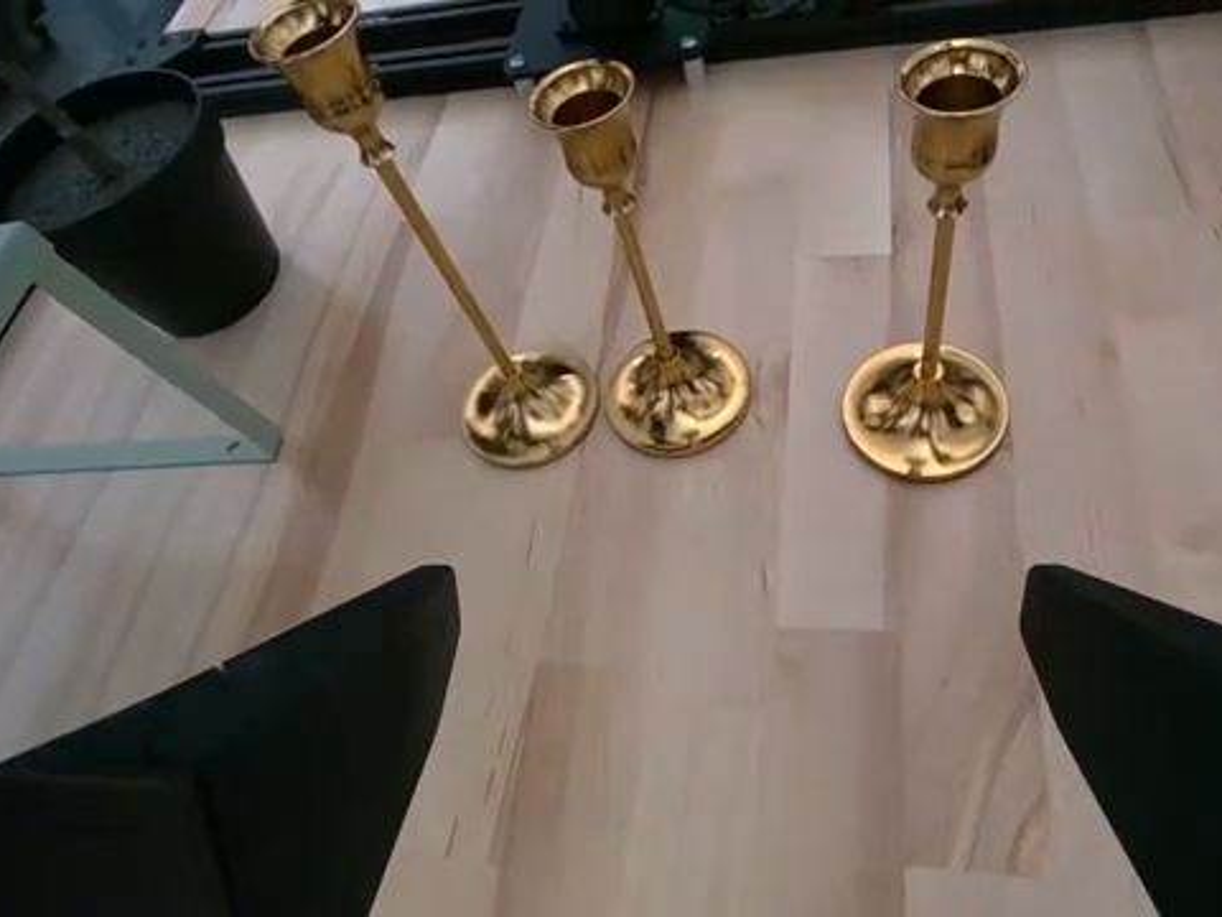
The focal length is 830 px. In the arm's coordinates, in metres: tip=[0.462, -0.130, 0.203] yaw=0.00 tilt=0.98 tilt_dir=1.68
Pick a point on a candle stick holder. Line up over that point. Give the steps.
Candle stick holder: at (681, 385)
Spot straight below the gripper: (803, 873)
Error right in the picture ~ -0.035 m
Error up in the picture ~ 0.193 m
Picture right, in the arm's axes = (cos(yaw), sin(yaw)) = (cos(0.00), sin(0.00)) = (1.000, 0.000)
Picture up, in the arm's axes = (-sin(yaw), cos(yaw)) = (0.000, 1.000)
Move = error right * picture right + error up * picture up = -0.035 * (1.000, 0.000) + 0.193 * (0.000, 1.000) = (-0.035, 0.193) m
Target = tip + move = (0.462, -0.130) + (-0.035, 0.193) = (0.427, 0.063) m
Distance to move = sqrt((-0.035)**2 + 0.193**2) = 0.196 m
Lined up already (within 0.02 m)? 0.196 >= 0.02, so no
